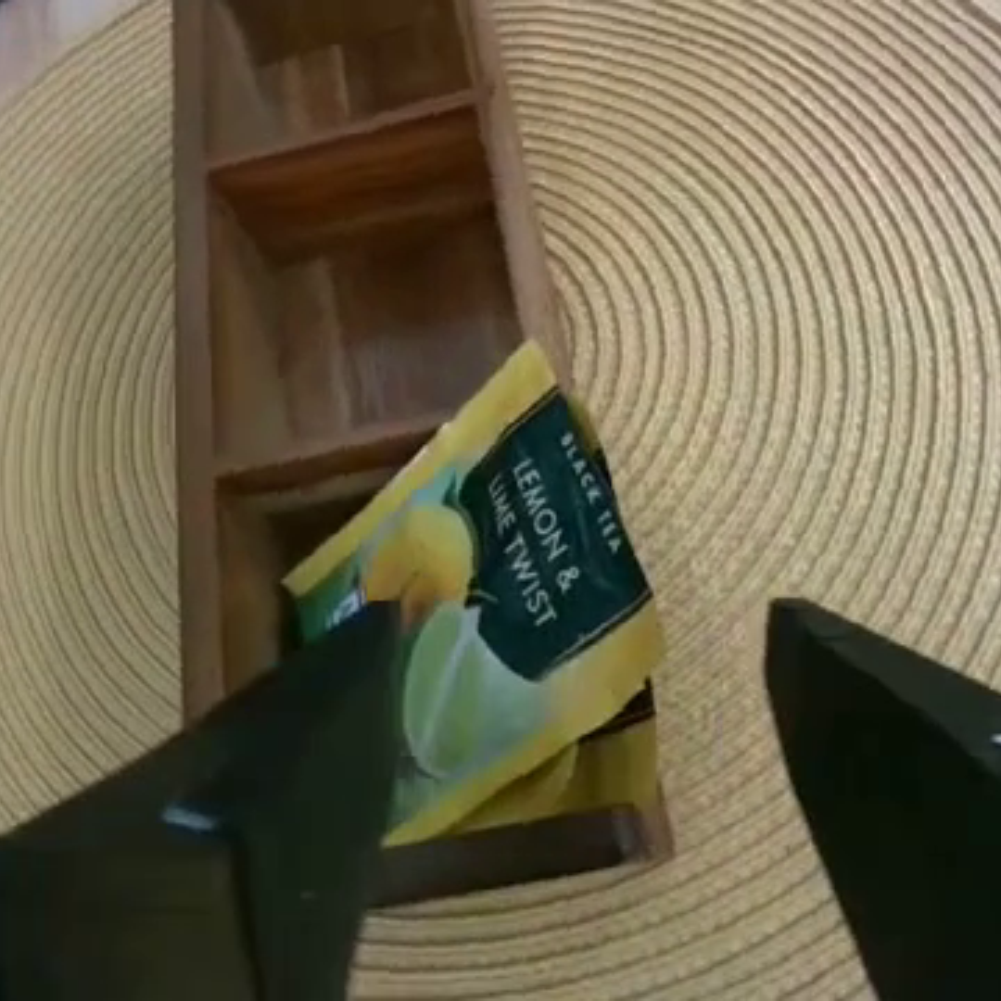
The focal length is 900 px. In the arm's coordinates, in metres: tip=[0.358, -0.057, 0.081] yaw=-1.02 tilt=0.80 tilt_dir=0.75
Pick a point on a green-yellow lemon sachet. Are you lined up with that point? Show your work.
Green-yellow lemon sachet: pixel (487, 543)
Spot straight below the gripper: (632, 710)
Offset right in the image ≈ -0.022 m
Offset up in the image ≈ 0.029 m
Image right, in the arm's axes = (cos(yaw), sin(yaw)) = (cos(-1.02), sin(-1.02)) = (0.523, -0.852)
Image up, in the arm's axes = (-sin(yaw), cos(yaw)) = (0.852, 0.523)
Move = offset right × image right + offset up × image up = -0.022 × (0.523, -0.852) + 0.029 × (0.852, 0.523) = (0.013, 0.034) m
Goal = tip + move = (0.358, -0.057) + (0.013, 0.034) = (0.371, -0.023) m
Length of the move = √(0.013² + 0.034²) = 0.036 m
Lined up (within 0.02 m)? 0.036 ≥ 0.02, so no
